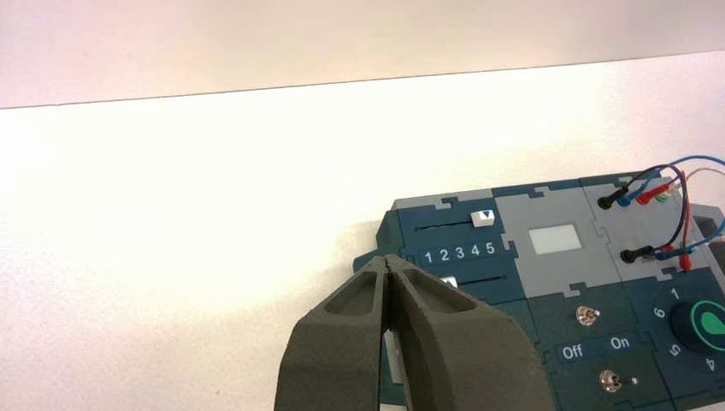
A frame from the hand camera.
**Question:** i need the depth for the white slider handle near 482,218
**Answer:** about 340 millimetres

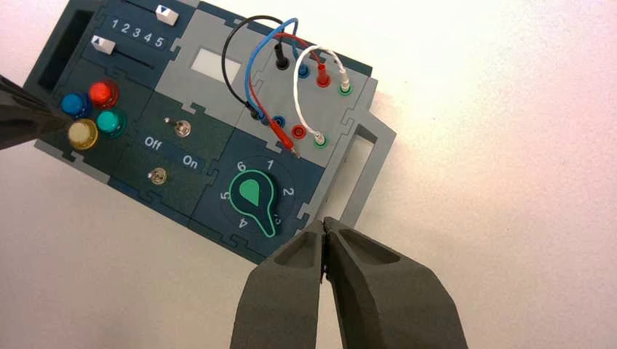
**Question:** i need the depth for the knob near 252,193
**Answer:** about 279 millimetres

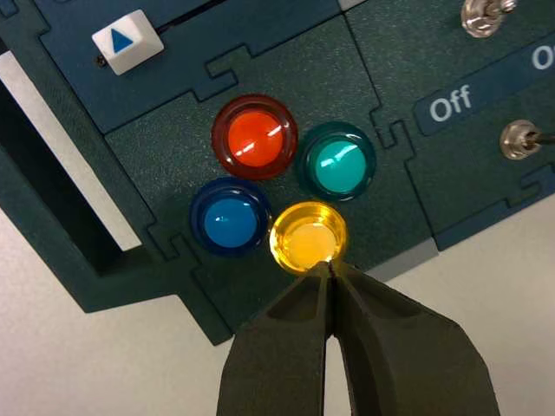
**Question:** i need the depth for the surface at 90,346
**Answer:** about 261 millimetres

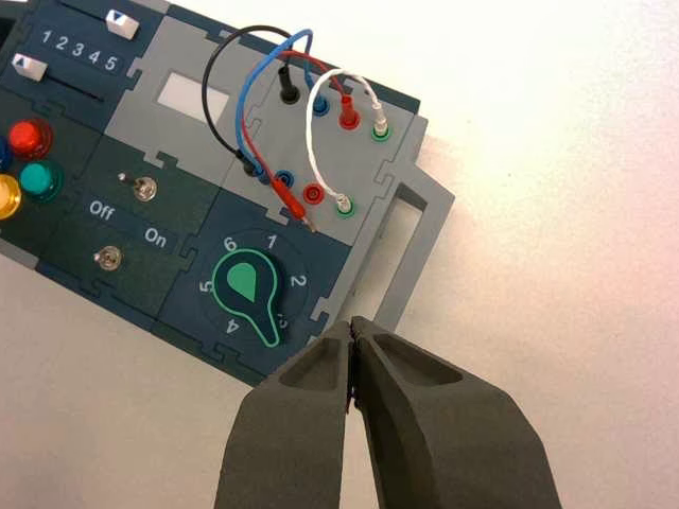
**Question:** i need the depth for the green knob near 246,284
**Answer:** about 278 millimetres

